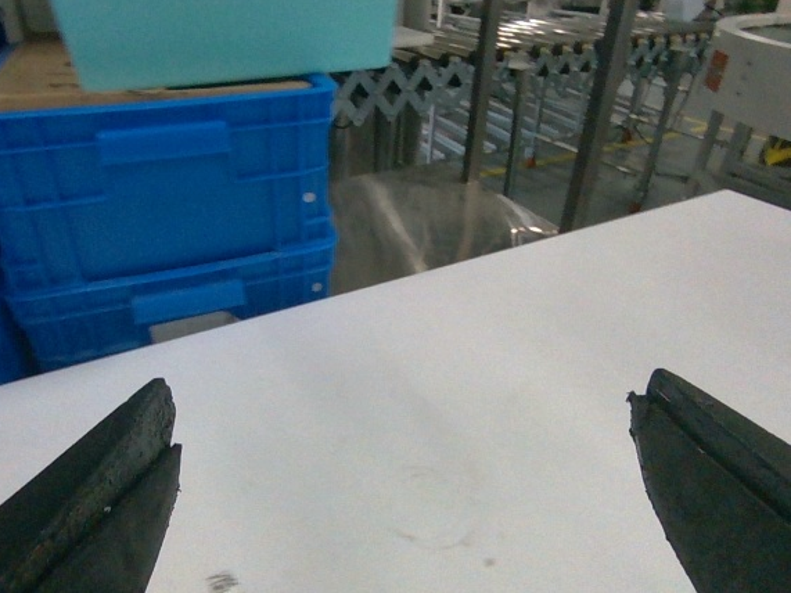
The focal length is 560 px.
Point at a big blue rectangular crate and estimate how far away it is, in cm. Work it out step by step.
Pixel: (100, 191)
Endpoints: (140, 105), (158, 270)
Span in pixels = √((158 - 140)² + (270 - 105)²) = 166 px
Physical span ≈ 15.5 cm
Depth = focal length · physical span / span in pixels = 560 · 15.5 / 166 = 52.3 cm
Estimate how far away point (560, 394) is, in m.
0.480
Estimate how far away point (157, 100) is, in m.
0.478
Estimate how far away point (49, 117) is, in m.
0.441
